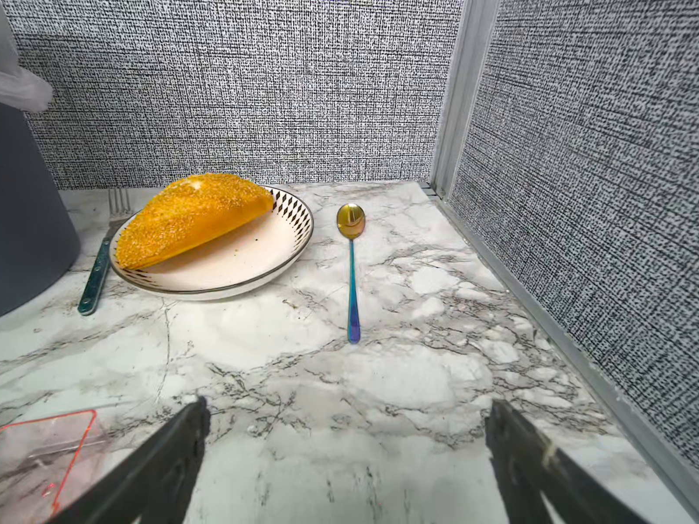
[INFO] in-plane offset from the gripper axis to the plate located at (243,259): Left: 122 mm / down: 66 mm.
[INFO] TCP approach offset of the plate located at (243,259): 233 mm.
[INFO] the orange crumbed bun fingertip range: 258 mm.
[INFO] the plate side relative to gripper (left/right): Left.
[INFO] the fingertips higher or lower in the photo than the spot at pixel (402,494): Higher.
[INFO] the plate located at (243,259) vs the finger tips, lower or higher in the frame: Higher.
